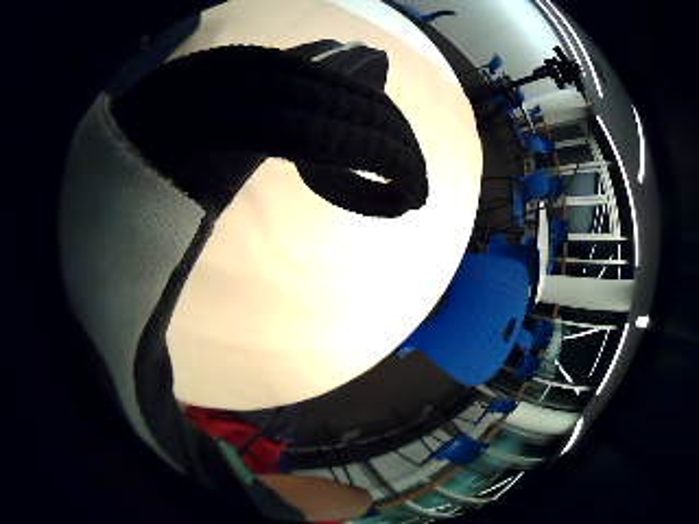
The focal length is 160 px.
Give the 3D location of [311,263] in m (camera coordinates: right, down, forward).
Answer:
(-0.048, 0.012, 0.179)

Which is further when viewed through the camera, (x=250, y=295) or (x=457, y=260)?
(x=457, y=260)

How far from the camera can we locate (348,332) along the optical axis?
21.0cm

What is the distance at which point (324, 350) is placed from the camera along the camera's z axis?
20.1 centimetres

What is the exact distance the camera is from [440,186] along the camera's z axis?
242 mm

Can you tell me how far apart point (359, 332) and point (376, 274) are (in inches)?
3.43

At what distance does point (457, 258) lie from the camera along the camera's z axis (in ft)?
0.939

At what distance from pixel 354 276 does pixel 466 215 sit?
10.13 inches

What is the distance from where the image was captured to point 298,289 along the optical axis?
0.177 meters

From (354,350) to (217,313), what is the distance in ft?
0.614

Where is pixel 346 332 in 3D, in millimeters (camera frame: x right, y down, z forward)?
(-12, 109, 209)

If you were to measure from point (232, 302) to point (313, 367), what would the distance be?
14.2cm

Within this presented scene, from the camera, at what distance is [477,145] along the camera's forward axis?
28.7 cm

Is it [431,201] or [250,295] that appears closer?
[250,295]

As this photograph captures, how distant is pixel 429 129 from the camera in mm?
218

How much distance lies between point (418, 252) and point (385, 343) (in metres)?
0.151

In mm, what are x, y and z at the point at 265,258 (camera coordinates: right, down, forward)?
(-93, 7, 159)

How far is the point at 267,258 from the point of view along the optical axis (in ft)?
0.524

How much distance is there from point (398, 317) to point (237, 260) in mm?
228

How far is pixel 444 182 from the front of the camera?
245 millimetres
